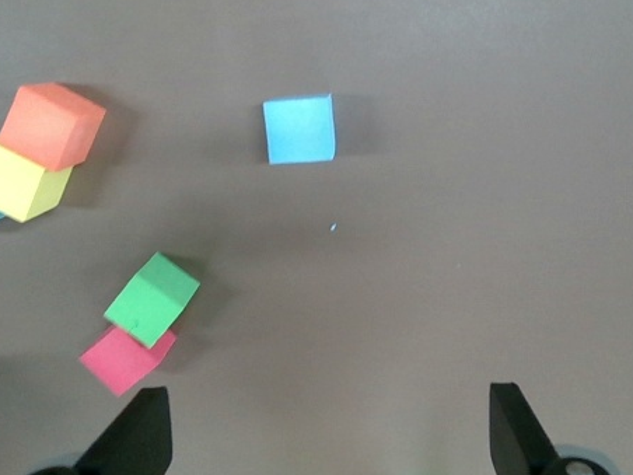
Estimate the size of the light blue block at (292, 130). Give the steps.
Real size ~ 6.3 cm
Endpoints: (267, 133), (333, 127)
Size in the image = sqrt((333 - 267)**2 + (133 - 127)**2) = 66 px
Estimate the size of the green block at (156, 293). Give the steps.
Real size ~ 8.0 cm
Endpoints: (129, 330), (177, 267)
Size in the image = sqrt((177 - 129)**2 + (330 - 267)**2) = 79 px
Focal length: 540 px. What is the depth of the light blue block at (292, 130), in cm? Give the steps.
Depth = focal length * real size / size in the image = 540 * 6.3 / 66 = 51.5 cm
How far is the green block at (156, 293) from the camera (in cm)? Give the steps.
Depth = focal length * real size / size in the image = 540 * 8.0 / 79 = 54.7 cm
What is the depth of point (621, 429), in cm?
66.0
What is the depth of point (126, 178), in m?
0.578
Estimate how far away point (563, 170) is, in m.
0.579
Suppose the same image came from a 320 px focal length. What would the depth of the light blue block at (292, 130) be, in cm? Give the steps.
Depth = focal length * real size / size in the image = 320 * 6.3 / 66 = 30.5 cm
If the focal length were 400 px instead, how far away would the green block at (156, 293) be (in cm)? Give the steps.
Depth = focal length * real size / size in the image = 400 * 8.0 / 79 = 40.5 cm
